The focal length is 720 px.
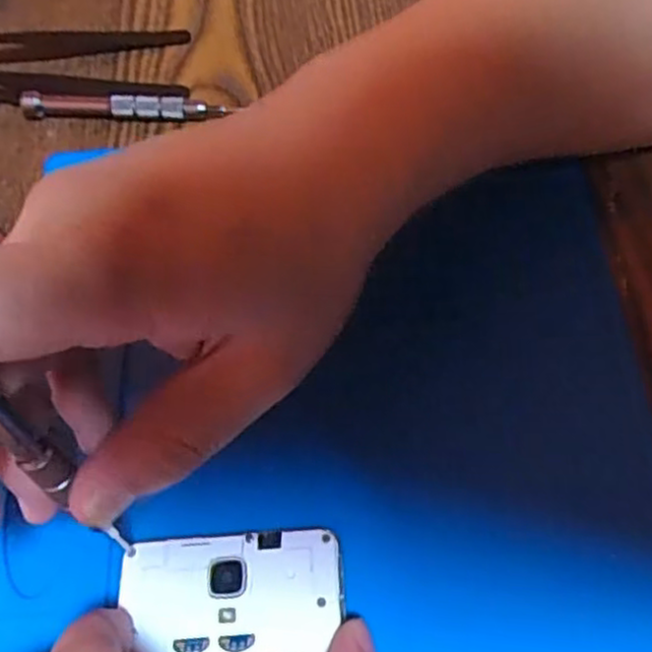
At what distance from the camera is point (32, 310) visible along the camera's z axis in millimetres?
143

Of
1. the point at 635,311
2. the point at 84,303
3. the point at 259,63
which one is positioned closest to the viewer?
the point at 84,303

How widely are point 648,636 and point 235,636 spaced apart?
0.416ft

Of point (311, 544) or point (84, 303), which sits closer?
point (84, 303)

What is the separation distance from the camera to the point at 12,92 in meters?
0.341

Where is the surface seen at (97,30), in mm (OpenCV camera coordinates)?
(-115, -148, 367)

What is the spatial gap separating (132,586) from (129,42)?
0.260m

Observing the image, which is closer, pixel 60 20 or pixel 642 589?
pixel 642 589

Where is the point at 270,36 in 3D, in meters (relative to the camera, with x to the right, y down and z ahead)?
(-0.027, -0.142, 0.358)

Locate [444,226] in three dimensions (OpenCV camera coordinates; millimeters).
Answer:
(46, -38, 275)

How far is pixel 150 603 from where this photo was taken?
219mm

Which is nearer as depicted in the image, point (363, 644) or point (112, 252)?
point (112, 252)

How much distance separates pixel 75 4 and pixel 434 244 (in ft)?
0.793

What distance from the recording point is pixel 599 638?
21.8 centimetres

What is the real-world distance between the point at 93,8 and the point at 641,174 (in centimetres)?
28.2

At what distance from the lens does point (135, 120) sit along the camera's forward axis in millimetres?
333

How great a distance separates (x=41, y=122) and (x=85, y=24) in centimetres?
6.8

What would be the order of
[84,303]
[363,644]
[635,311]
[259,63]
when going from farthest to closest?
[259,63], [635,311], [363,644], [84,303]

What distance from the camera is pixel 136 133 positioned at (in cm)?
33.6

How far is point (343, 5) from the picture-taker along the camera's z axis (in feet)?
1.195

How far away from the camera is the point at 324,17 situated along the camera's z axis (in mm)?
361

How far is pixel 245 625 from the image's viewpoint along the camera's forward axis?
0.705 feet
